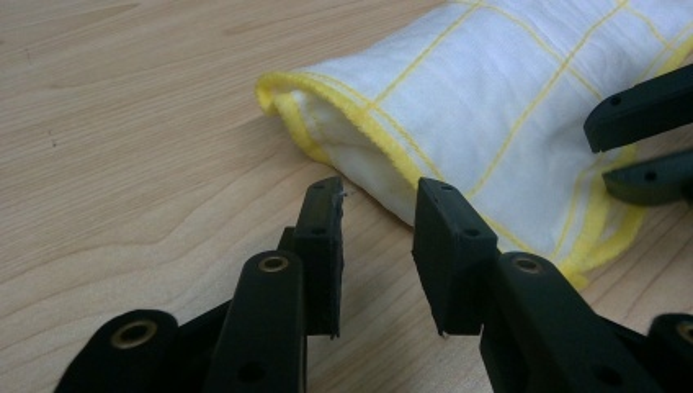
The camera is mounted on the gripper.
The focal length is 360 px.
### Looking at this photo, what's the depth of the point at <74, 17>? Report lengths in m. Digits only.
0.207

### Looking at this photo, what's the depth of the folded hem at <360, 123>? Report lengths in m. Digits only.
0.111

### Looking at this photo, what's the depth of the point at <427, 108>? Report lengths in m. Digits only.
0.126

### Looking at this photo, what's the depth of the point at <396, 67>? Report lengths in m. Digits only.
0.119

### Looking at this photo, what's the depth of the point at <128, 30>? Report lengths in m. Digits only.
0.202

